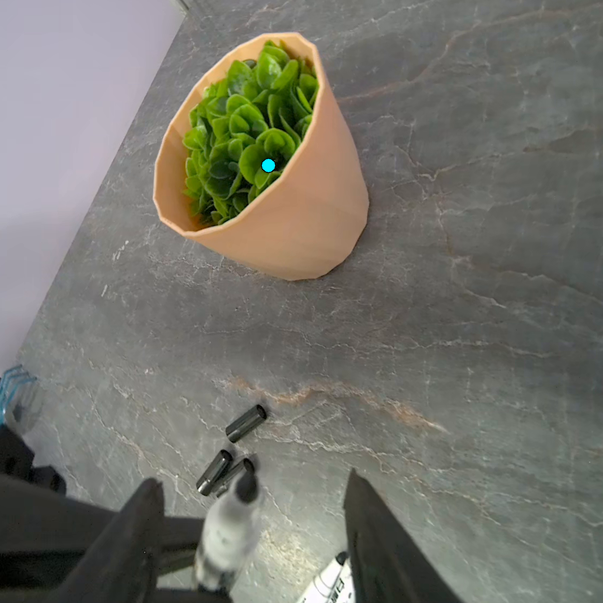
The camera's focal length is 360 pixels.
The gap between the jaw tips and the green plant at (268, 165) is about 17.3 cm.
